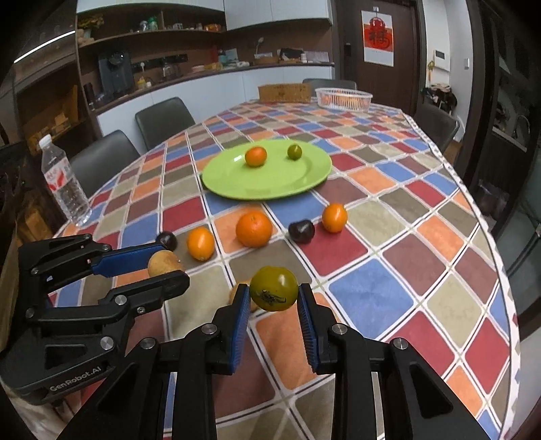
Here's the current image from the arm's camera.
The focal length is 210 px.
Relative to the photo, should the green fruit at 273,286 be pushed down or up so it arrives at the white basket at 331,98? Up
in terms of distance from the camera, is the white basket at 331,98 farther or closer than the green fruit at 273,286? Farther
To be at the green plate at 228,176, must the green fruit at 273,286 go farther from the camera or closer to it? Farther
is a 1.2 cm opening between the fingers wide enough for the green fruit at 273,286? No
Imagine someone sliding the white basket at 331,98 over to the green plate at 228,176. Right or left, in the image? Left
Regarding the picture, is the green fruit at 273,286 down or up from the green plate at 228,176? Down
